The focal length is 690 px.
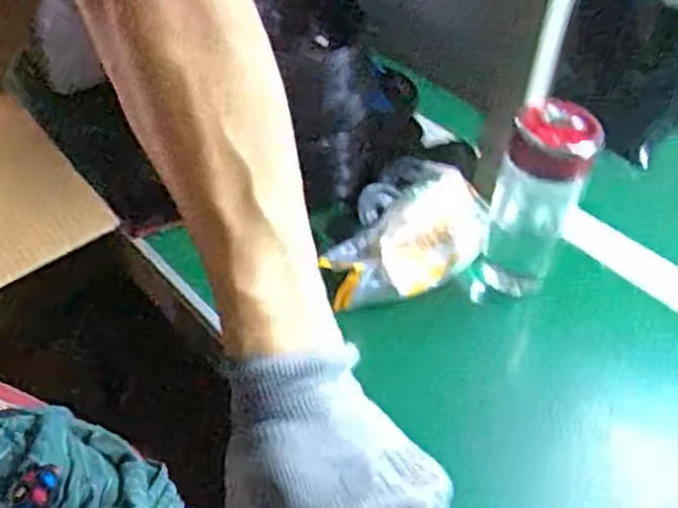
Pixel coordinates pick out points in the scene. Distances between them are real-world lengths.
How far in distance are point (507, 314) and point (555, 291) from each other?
1.91 inches

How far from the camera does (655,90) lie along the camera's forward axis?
0.830 meters

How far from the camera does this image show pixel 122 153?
35.46 inches

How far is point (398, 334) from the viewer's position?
64.6 centimetres

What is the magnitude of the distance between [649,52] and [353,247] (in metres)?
0.474

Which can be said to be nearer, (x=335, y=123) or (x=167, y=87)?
(x=167, y=87)

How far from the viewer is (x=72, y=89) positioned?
2.767 feet

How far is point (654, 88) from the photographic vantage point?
83.0cm

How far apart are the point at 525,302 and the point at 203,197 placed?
17.36 inches

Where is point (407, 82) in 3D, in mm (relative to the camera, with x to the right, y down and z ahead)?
(81, -203, 815)

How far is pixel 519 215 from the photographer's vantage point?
61.7 cm

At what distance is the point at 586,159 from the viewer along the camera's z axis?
0.541 metres

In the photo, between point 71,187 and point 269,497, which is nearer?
point 269,497

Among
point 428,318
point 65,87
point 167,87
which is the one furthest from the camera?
point 65,87

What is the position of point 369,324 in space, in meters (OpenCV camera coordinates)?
(0.029, 0.067, 0.659)

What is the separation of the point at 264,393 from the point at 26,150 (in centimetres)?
53.0

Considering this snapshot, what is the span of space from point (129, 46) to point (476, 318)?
0.456m

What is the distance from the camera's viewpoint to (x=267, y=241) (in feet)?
0.931

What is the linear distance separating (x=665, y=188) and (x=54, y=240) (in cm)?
73.1

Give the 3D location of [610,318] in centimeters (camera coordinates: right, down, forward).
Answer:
(24.8, 5.9, 63.1)

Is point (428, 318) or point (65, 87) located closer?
point (428, 318)

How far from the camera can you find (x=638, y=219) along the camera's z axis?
0.913m

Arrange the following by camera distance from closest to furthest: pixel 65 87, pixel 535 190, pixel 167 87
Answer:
pixel 167 87 < pixel 535 190 < pixel 65 87
